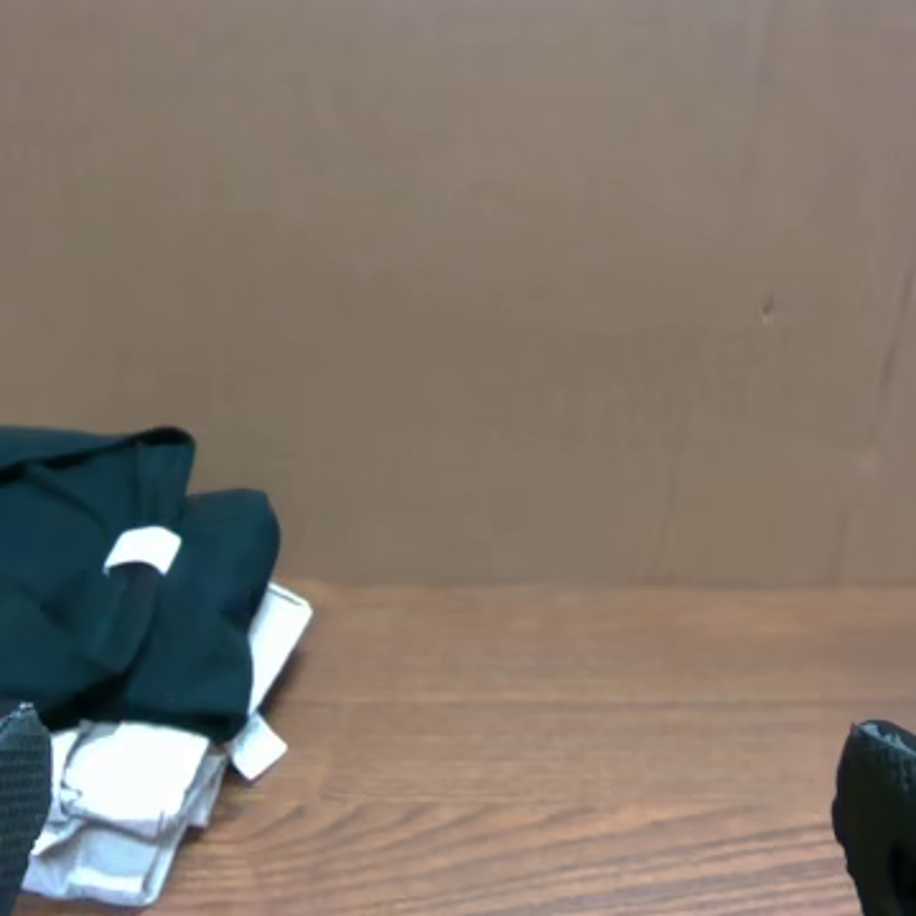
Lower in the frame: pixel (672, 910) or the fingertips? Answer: Pixel (672, 910).
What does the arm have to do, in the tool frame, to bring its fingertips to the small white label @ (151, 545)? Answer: Left: 15.5 cm, down: 15.4 cm and forward: 29.2 cm.
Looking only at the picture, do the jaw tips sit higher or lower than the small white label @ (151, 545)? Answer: Lower.
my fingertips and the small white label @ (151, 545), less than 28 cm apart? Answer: No.
